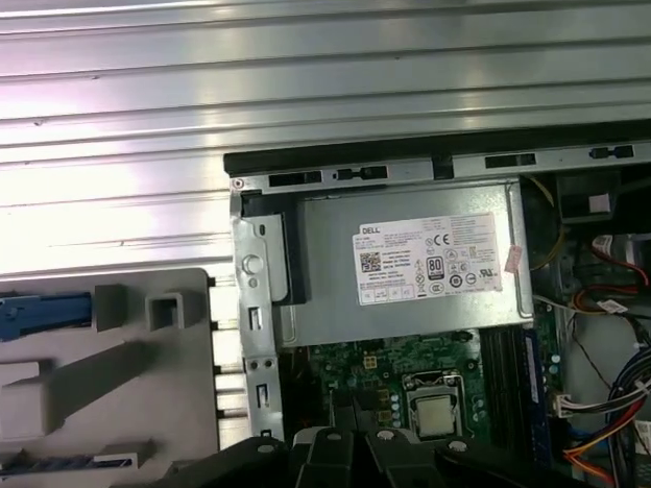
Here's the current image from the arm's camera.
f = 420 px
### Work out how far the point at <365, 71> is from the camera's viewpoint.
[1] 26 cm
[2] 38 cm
2

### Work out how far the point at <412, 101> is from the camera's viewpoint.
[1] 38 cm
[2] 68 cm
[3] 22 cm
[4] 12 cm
1

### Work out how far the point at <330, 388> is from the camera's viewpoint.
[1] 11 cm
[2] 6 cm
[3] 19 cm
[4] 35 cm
4

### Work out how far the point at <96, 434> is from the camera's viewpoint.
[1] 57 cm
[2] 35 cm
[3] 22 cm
2

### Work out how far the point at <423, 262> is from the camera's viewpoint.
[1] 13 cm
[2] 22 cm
2

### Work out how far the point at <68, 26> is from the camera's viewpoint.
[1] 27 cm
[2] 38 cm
2

